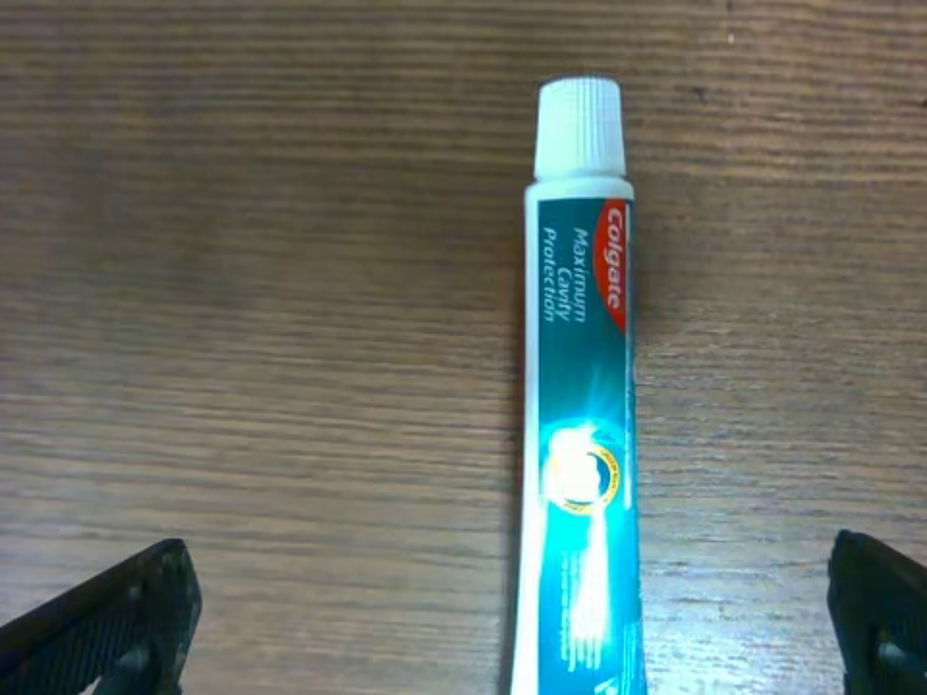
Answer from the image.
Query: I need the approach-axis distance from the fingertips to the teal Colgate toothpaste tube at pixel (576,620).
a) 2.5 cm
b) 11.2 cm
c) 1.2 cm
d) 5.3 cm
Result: a)
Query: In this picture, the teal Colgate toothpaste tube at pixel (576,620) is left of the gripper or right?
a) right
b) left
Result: a)
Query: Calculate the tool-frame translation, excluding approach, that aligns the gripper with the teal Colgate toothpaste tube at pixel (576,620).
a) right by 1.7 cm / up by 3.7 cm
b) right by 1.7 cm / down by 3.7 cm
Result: b)
